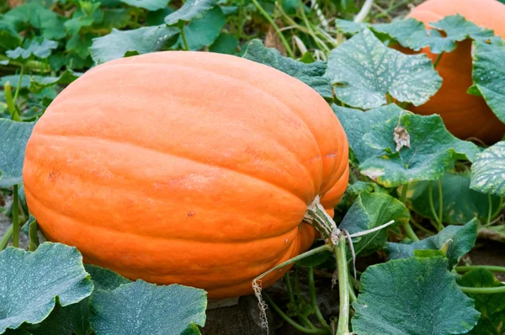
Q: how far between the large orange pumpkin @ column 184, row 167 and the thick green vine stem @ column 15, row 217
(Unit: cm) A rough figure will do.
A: 44 centimeters
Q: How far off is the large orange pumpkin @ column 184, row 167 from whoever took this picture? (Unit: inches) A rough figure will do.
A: 57 inches
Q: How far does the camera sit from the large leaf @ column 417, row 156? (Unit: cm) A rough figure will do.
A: 173 centimeters
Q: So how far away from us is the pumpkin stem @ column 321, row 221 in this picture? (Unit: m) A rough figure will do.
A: 1.54 meters
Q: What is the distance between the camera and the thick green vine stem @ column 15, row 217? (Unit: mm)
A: 1717 millimeters
